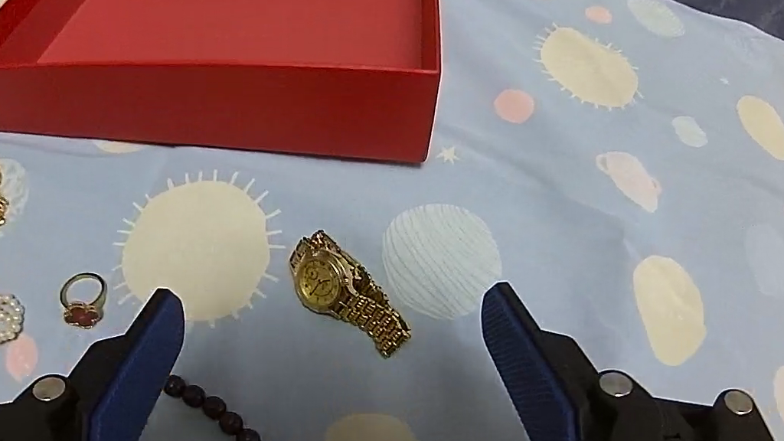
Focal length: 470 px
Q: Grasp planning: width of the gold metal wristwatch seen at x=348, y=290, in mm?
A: 20 mm
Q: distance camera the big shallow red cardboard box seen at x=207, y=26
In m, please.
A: Around 0.259 m.
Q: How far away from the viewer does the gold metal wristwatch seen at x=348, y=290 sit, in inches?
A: It's roughly 6.2 in from the lens.
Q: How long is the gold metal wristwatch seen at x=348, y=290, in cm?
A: Best guess, 5.1 cm.
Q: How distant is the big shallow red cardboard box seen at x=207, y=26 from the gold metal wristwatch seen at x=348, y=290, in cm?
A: Close to 17.7 cm.
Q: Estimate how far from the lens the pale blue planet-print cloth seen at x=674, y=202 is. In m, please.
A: Depth: 0.177 m.
